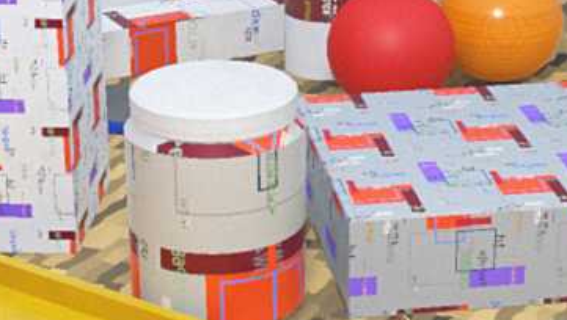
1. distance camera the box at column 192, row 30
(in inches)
46.5
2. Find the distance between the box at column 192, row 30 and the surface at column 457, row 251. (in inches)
15.9
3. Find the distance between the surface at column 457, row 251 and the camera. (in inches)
32.5
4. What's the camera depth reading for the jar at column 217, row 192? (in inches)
30.8
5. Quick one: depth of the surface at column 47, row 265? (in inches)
35.1
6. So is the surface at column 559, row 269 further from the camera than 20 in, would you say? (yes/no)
yes
